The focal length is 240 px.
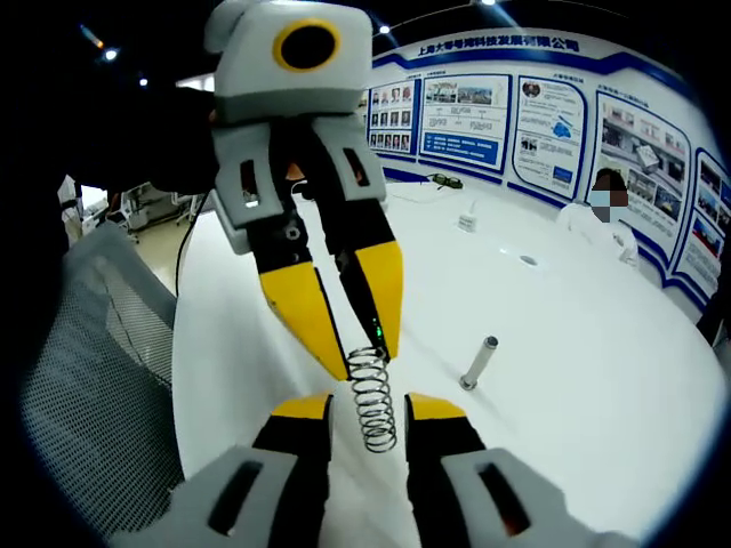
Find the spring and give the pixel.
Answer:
(368, 400)

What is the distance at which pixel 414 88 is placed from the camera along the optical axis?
7.463 feet

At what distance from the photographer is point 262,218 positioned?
83mm

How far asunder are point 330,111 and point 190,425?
247mm

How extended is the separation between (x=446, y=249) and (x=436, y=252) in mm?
26

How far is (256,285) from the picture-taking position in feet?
0.996

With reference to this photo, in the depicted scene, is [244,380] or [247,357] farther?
[247,357]

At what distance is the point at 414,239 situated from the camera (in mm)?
457

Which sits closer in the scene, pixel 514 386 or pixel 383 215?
pixel 383 215

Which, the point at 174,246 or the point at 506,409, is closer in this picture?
the point at 506,409

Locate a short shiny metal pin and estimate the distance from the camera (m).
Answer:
(478, 363), 0.171 m

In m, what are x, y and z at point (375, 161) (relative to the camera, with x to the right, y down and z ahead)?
(0.003, -0.060, 0.110)

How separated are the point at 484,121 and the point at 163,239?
13.828 ft

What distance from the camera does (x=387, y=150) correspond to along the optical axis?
3147 mm

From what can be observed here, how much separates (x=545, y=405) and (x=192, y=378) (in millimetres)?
337

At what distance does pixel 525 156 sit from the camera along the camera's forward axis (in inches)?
62.10

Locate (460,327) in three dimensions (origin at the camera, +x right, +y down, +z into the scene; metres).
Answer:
(0.104, 0.051, 0.256)

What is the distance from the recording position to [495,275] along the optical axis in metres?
0.356

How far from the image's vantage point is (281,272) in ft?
0.261
